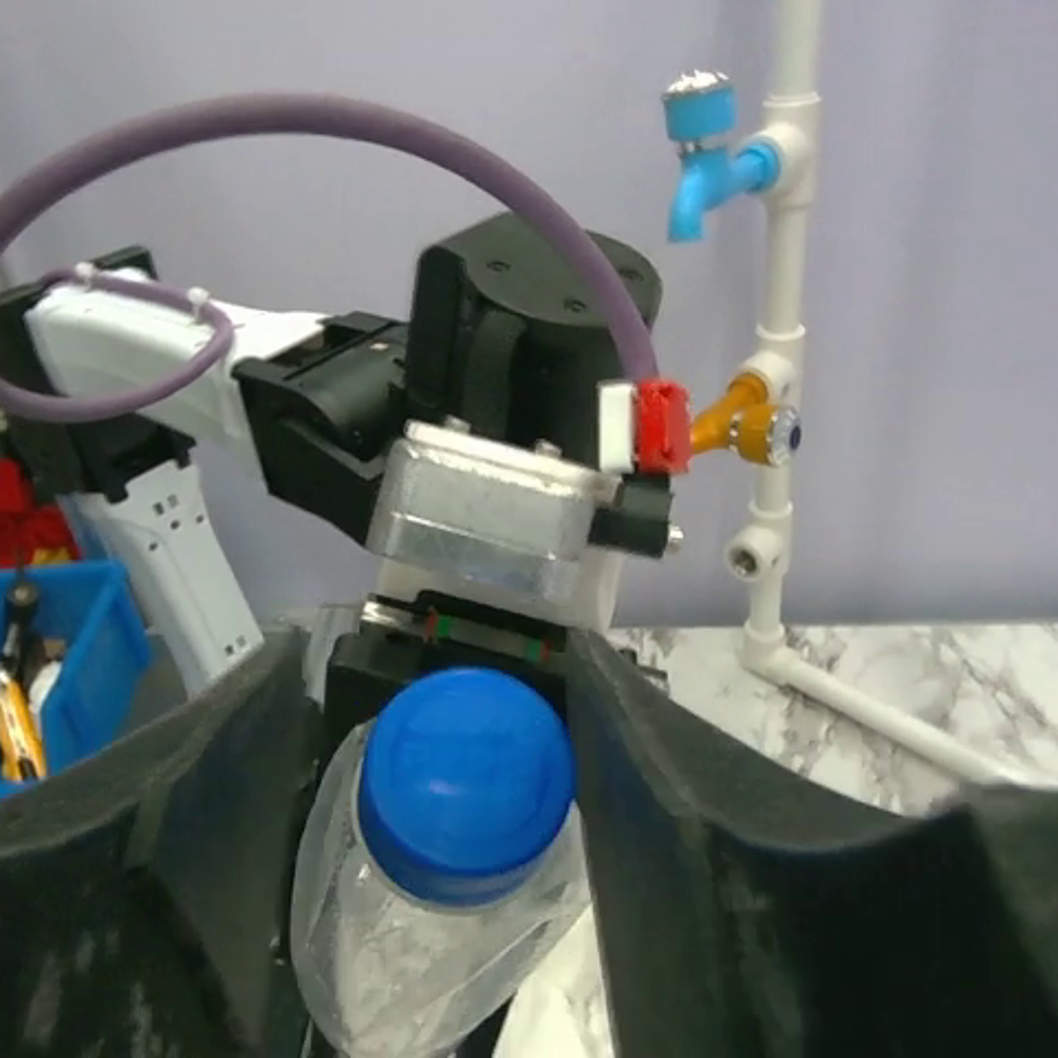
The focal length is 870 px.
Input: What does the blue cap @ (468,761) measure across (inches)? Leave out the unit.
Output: 1.1
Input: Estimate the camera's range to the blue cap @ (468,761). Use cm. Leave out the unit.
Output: 11.7
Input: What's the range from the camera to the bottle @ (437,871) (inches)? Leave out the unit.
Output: 4.4
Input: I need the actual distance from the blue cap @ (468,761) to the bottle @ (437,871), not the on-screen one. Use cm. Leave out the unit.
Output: 1.5
